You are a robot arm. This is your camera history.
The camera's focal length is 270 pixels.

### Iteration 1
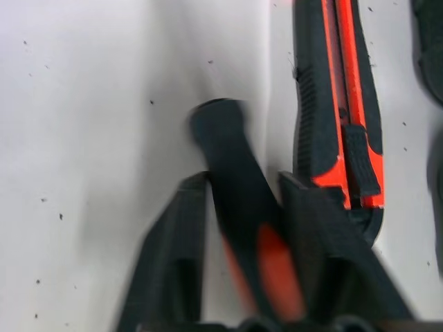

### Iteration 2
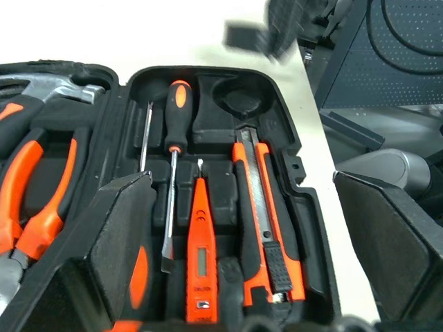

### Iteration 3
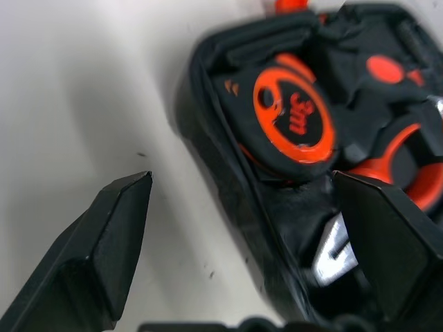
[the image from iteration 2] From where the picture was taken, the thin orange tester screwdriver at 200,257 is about 6.5 inches away.
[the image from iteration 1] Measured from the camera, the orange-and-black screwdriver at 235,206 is 3.6 inches away.
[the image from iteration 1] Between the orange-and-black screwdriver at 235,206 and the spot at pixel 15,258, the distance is 3.0 inches.
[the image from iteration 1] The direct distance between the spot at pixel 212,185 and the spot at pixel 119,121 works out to 1.7 inches.
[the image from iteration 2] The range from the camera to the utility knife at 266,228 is 7.2 inches.
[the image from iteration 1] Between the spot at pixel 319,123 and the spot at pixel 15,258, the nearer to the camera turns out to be the spot at pixel 15,258.
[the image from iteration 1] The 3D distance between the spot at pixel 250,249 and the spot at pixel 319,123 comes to 2.5 inches.
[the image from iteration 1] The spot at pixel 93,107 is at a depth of 4.0 inches.
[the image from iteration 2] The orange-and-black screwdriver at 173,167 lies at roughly 8.0 inches from the camera.
